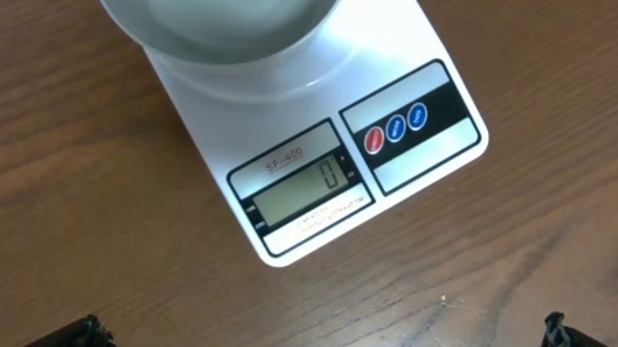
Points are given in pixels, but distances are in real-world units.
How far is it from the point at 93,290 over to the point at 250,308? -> about 9.3 centimeters
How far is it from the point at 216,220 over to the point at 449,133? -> about 14.6 centimeters
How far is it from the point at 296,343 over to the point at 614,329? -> about 19.3 centimeters
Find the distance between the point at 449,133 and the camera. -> about 25.4 centimeters
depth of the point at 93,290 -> about 26.4 centimeters
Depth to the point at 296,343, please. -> about 25.7 centimeters
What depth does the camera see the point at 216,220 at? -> about 26.7 centimeters
